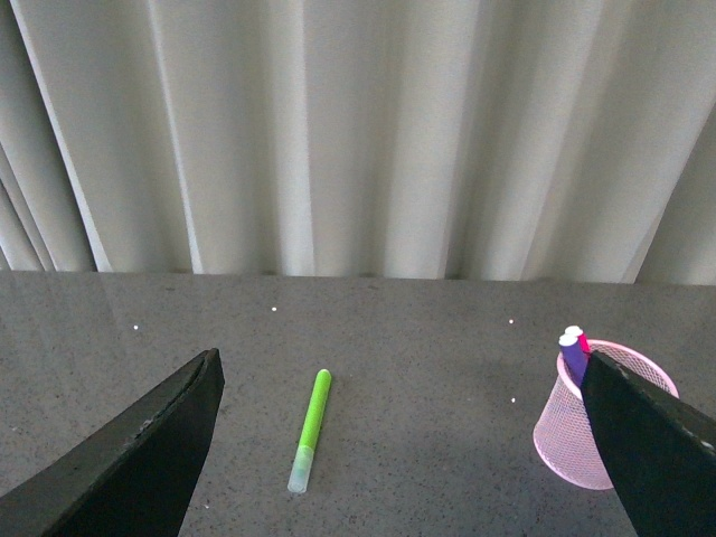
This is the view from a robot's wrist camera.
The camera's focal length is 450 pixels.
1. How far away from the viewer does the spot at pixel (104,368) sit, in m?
I'd estimate 0.49 m.
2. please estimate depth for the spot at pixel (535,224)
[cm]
About 62 cm.
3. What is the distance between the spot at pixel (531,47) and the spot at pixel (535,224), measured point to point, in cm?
They're about 22 cm apart.
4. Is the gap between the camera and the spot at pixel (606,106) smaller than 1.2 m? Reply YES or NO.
YES
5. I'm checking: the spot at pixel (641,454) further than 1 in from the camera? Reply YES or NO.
YES
